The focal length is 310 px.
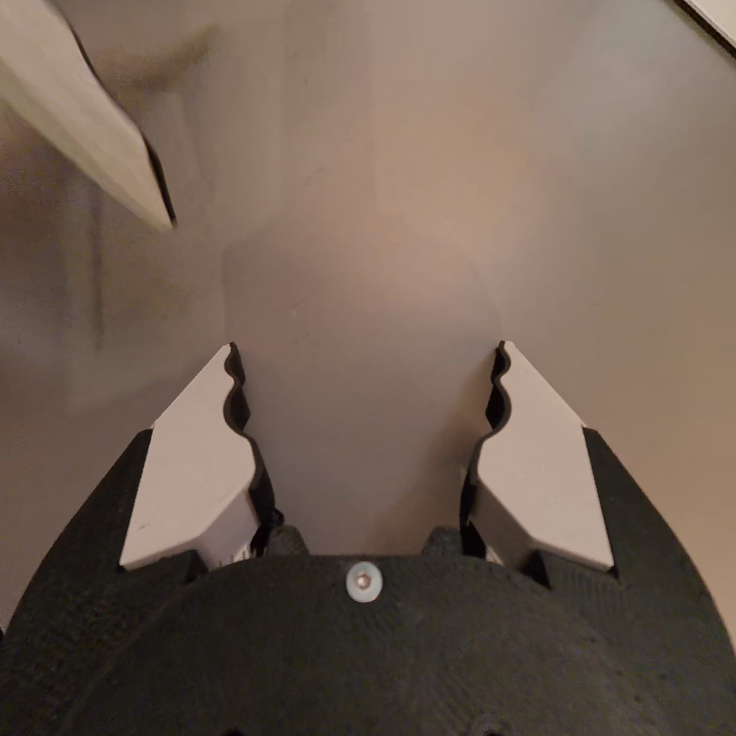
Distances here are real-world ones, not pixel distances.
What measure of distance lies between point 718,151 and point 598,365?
0.445 feet

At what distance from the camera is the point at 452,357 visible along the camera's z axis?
14.7 centimetres

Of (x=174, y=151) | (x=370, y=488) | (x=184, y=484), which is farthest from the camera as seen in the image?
(x=174, y=151)

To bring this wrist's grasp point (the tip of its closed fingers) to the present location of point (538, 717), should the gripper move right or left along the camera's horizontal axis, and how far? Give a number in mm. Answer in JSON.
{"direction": "right", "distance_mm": 20}

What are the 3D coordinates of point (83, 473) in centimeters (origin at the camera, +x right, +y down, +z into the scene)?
(-12.9, 4.8, 14.0)

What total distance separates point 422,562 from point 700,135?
0.25 m

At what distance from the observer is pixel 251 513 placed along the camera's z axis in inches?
2.72

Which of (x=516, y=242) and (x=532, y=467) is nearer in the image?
(x=532, y=467)

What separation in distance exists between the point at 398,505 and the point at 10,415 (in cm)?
18.4

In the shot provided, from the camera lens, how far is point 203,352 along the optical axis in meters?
0.15

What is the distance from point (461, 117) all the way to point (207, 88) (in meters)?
0.14

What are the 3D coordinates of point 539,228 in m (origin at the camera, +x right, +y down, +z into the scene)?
(0.087, -0.071, 0.157)

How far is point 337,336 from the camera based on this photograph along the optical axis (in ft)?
0.49

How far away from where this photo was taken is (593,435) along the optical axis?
8.2 centimetres

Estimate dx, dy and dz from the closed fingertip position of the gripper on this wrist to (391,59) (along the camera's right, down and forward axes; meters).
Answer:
(0.012, -0.158, 0.021)

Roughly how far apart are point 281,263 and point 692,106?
0.24 m

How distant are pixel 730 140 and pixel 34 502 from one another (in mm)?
384

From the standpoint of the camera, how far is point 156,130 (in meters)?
0.17

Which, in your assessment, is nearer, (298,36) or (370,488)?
(370,488)

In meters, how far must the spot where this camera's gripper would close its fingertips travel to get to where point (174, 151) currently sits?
0.14

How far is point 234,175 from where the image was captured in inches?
6.41

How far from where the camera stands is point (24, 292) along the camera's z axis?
15.3 cm

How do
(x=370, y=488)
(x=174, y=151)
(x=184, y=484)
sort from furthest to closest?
(x=174, y=151) → (x=370, y=488) → (x=184, y=484)

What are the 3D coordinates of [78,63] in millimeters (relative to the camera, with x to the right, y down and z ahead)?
(-76, -80, 82)

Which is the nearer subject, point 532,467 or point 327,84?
point 532,467

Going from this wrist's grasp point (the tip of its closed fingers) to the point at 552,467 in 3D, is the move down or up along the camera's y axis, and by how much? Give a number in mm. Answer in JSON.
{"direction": "down", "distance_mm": 38}

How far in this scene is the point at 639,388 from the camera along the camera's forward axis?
5.65 inches
